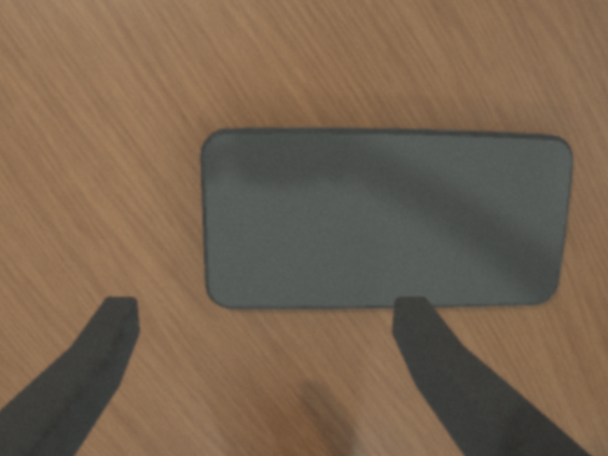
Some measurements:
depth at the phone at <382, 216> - 24 cm
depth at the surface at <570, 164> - 24 cm
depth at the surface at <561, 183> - 24 cm
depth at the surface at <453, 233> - 25 cm
